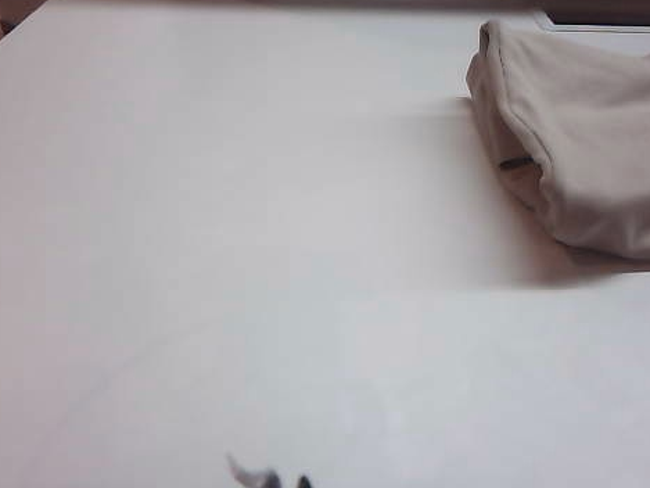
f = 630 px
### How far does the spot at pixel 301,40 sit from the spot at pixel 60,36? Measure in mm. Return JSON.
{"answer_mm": 221}

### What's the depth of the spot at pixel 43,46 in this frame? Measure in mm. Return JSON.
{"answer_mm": 572}

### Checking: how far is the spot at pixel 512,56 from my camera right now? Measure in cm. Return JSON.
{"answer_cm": 41.7}

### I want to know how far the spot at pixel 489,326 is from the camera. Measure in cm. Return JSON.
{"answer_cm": 29.1}

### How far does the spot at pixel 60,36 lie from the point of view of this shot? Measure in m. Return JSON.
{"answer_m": 0.592}

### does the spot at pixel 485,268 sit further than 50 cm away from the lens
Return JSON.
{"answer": false}

